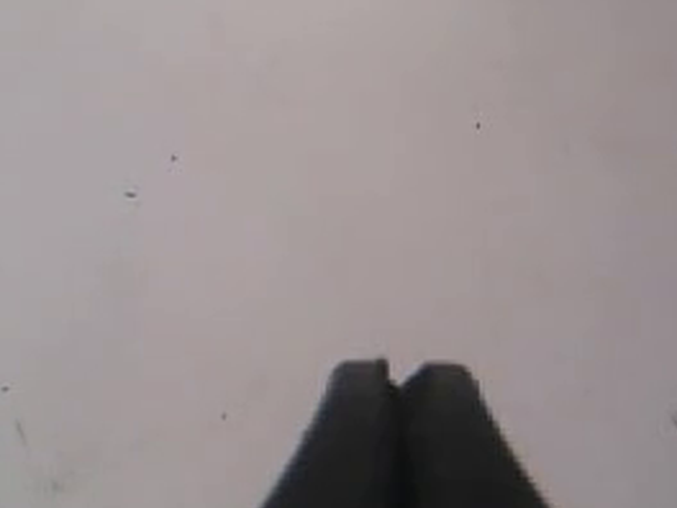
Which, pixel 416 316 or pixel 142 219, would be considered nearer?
pixel 416 316

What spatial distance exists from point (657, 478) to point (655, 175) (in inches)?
3.35

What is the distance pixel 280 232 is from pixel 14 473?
0.083 m

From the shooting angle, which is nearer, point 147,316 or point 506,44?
point 147,316

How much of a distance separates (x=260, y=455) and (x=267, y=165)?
8.6 cm

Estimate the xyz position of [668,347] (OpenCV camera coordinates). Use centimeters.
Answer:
(7.2, 2.0, 27.8)

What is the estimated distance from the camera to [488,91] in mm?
339

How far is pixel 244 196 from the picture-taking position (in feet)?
1.059

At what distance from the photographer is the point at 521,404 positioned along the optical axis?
27.3cm

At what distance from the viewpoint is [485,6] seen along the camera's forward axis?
36.2 centimetres

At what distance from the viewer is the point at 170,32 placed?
371mm

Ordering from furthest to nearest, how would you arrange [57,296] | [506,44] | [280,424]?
[506,44] > [57,296] > [280,424]

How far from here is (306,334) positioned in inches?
11.50

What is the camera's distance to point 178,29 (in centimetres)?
37.2

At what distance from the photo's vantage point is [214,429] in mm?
279

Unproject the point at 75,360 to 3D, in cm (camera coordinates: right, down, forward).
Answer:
(-6.0, 2.4, 29.5)

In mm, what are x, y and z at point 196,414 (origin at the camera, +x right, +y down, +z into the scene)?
(-31, 34, 282)

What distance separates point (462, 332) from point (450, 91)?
8.2 cm

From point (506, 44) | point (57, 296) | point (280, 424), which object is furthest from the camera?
point (506, 44)

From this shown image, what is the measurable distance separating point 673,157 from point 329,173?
0.087 metres

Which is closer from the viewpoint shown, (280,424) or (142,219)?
(280,424)

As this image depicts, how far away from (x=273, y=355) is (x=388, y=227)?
4.5 centimetres

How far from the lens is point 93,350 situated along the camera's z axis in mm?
297
